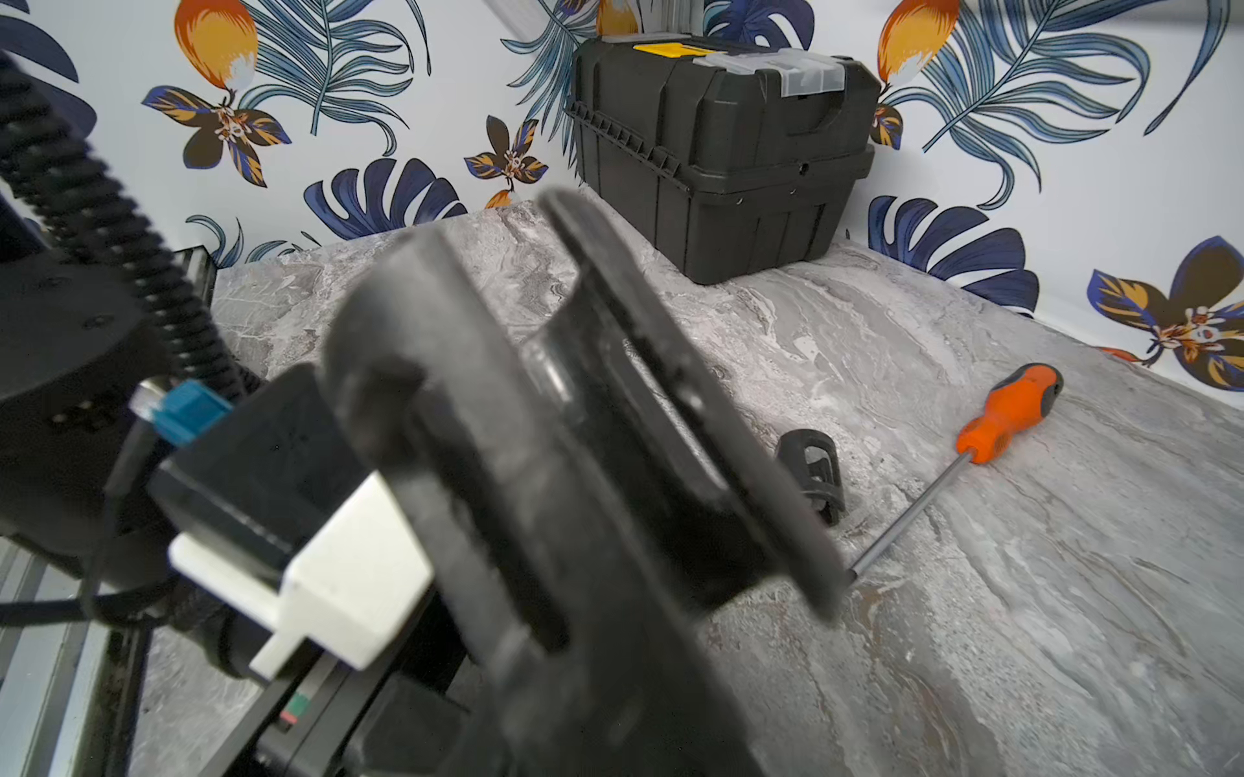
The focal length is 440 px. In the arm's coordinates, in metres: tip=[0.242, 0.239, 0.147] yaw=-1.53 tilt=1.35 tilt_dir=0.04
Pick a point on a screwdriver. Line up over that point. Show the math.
Screwdriver: pixel (1021, 397)
Where the gripper would land: below the image
Offset right in the image ≈ 0.295 m
Offset up in the image ≈ 0.194 m
Image right, in the arm's axes = (cos(yaw), sin(yaw)) = (cos(-1.53), sin(-1.53)) = (0.041, -0.999)
Image up, in the arm's axes = (-sin(yaw), cos(yaw)) = (0.999, 0.041)
Move = offset right × image right + offset up × image up = 0.295 × (0.041, -0.999) + 0.194 × (0.999, 0.041) = (0.206, -0.287) m
New position = tip + move = (0.242, 0.239) + (0.206, -0.287) = (0.448, -0.048) m
Distance to move = √(0.206² + (-0.287)²) = 0.353 m
Lined up before the move (within 0.02 m)? 0.353 ≥ 0.02, so no
